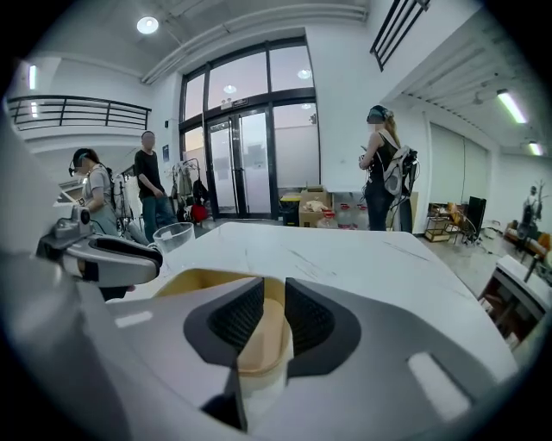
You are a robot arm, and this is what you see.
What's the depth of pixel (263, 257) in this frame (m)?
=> 0.29
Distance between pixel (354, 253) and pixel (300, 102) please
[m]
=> 3.04
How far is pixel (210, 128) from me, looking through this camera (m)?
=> 2.63
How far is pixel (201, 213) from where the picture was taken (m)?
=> 2.78
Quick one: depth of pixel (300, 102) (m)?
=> 2.13
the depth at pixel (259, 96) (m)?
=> 2.19
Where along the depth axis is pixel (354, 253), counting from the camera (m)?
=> 0.26
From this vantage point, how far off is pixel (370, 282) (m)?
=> 0.18
